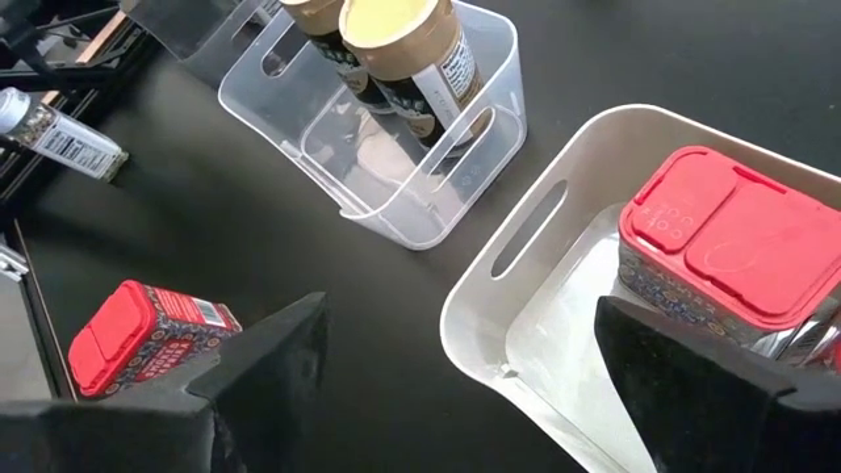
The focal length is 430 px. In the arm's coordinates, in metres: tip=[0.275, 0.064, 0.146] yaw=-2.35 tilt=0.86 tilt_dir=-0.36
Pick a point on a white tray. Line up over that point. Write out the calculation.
White tray: pixel (489, 281)
Where the gripper would land: (561, 371)
Gap right in the image ≈ -0.020 m
Gap up in the image ≈ 0.035 m
Image right, in the arm's axes = (cos(yaw), sin(yaw)) = (cos(-2.35), sin(-2.35)) = (-0.703, -0.711)
Image up, in the arm's axes = (-sin(yaw), cos(yaw)) = (0.711, -0.703)
Move = gap right · image right + gap up · image up = -0.020 · (-0.703, -0.711) + 0.035 · (0.711, -0.703) = (0.039, -0.010) m
New position = tip + move = (0.275, 0.064) + (0.039, -0.010) = (0.314, 0.054) m
Distance to move = √(0.039² + (-0.010)²) = 0.040 m
Lined up already (within 0.02 m)? 0.040 ≥ 0.02, so no
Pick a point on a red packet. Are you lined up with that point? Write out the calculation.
Red packet: pixel (736, 243)
Where the gripper would land: (561, 371)
Gap right in the image ≈ 0.076 m
Gap up in the image ≈ 0.031 m
Image right, in the arm's axes = (cos(yaw), sin(yaw)) = (cos(-2.35), sin(-2.35)) = (-0.703, -0.711)
Image up, in the arm's axes = (-sin(yaw), cos(yaw)) = (0.711, -0.703)
Move = gap right · image right + gap up · image up = 0.076 · (-0.703, -0.711) + 0.031 · (0.711, -0.703) = (-0.031, -0.076) m
New position = tip + move = (0.275, 0.064) + (-0.031, -0.076) = (0.244, -0.012) m
Distance to move = √((-0.031)² + (-0.076)²) = 0.082 m
Lined up (within 0.02 m)? 0.082 ≥ 0.02, so no
